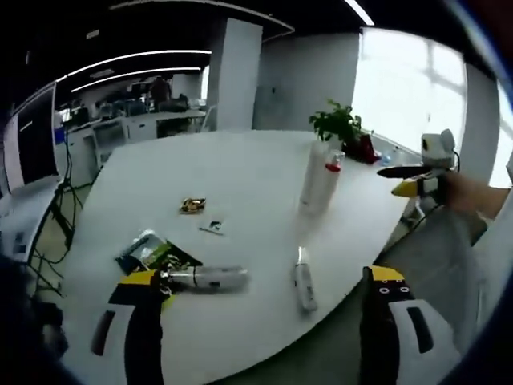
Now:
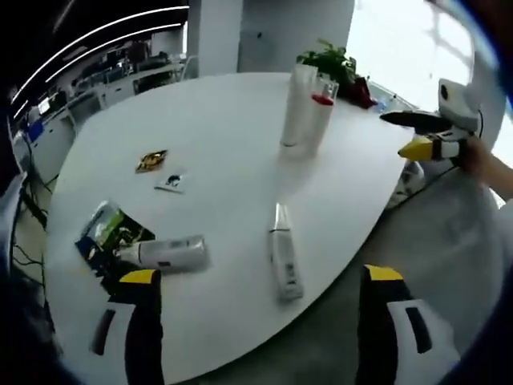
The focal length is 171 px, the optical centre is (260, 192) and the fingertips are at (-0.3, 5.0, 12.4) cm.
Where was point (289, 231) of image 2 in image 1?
[308, 265]
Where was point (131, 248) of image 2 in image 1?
[185, 271]
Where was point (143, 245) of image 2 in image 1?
[198, 270]
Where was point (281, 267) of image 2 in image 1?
[303, 289]
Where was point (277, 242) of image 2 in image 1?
[301, 272]
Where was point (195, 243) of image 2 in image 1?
[241, 270]
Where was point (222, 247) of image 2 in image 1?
[258, 276]
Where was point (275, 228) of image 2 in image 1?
[299, 263]
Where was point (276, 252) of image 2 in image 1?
[300, 279]
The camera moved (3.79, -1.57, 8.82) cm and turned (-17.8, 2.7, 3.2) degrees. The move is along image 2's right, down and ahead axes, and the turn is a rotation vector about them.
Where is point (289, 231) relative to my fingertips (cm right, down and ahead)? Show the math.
In image 1: (308, 265)
Lens distortion: too large to triangulate
Depth ≈ 20.1 cm
Right of the camera ≈ 3.6 cm
Down from the camera ≈ 4.7 cm
Offset = (right, down, depth) − fingertips = (3.6, 4.7, 20.1) − (-0.3, 5.0, 12.4) = (3.9, -0.3, 7.7) cm
Would the fingertips close on that exact spot? no
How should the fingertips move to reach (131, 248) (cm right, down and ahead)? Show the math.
In image 1: (185, 271)
Lens distortion: too large to triangulate
Depth ≈ 15.6 cm
Right of the camera ≈ -15.7 cm
Down from the camera ≈ 6.8 cm
Offset = (right, down, depth) − fingertips = (-15.7, 6.8, 15.6) − (-0.3, 5.0, 12.4) = (-15.4, 1.8, 3.2) cm
Would the fingertips close on that exact spot? no
